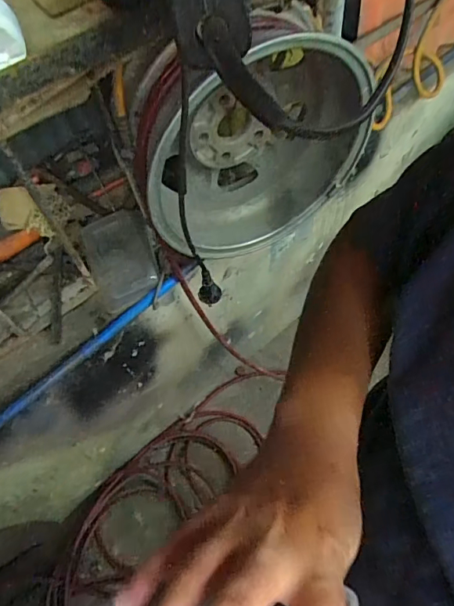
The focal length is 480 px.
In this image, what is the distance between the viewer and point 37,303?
2.919 feet

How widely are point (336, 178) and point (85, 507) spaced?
1.17m

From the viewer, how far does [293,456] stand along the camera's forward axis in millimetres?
303

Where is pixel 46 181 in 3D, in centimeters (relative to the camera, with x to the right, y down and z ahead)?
(-33.7, -22.7, 89.2)

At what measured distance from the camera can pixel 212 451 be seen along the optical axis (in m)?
1.51

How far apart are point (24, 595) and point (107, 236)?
3.664 ft

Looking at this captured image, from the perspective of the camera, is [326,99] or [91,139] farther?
[91,139]

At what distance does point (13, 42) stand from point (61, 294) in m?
0.63

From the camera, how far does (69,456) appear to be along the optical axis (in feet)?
3.91

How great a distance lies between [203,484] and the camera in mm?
1464

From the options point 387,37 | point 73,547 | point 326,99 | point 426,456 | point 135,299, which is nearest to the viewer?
point 426,456

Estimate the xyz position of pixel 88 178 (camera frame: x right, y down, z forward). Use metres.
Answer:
(-0.273, -0.247, 0.946)

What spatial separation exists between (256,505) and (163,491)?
1.31 m

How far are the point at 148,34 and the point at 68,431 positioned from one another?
3.024 ft

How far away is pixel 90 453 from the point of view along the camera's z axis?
126.9 centimetres

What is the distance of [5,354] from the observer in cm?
86.1

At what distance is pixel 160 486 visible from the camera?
147.2cm

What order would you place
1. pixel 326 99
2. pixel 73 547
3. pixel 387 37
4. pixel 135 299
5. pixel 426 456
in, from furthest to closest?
pixel 73 547, pixel 387 37, pixel 135 299, pixel 326 99, pixel 426 456

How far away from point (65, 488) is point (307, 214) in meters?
0.99

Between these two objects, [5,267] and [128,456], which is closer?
[5,267]

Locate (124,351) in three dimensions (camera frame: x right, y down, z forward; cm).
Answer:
(-21.7, 10.2, 101.4)

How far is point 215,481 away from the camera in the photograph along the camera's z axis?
1.46 metres

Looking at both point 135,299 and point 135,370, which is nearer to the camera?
point 135,299
